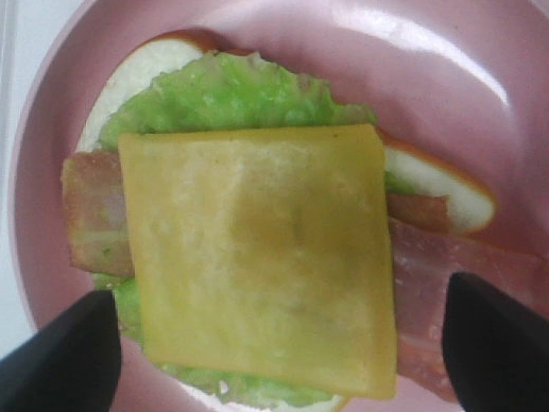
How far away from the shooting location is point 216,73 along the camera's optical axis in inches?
6.39

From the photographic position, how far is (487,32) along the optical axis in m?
0.15

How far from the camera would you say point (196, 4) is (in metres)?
0.18

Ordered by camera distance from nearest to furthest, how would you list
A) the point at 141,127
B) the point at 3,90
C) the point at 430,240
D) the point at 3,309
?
the point at 430,240 → the point at 141,127 → the point at 3,90 → the point at 3,309

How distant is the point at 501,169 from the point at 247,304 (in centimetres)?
8.9

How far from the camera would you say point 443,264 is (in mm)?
153

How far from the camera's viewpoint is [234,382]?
18.4 centimetres

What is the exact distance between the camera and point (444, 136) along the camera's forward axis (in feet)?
0.56

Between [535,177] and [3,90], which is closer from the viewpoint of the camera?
[535,177]

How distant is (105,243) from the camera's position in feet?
0.61

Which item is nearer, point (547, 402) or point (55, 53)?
point (547, 402)

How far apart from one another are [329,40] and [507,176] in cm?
7.1

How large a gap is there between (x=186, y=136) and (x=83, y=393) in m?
0.09

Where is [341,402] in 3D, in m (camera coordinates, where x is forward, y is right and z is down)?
(0.182, 0.022, 0.066)

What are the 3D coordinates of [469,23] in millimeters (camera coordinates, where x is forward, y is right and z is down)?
(156, 57, -54)

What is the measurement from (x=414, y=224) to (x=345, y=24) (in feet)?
0.23

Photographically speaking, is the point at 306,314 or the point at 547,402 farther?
the point at 306,314

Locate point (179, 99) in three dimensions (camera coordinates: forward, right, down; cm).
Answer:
(16.9, -3.0, -3.4)

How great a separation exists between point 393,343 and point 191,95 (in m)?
0.10

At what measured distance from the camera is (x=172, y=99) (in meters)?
0.17

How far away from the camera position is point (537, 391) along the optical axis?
0.270ft

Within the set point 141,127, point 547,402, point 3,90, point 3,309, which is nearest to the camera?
point 547,402

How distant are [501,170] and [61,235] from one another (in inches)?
6.35
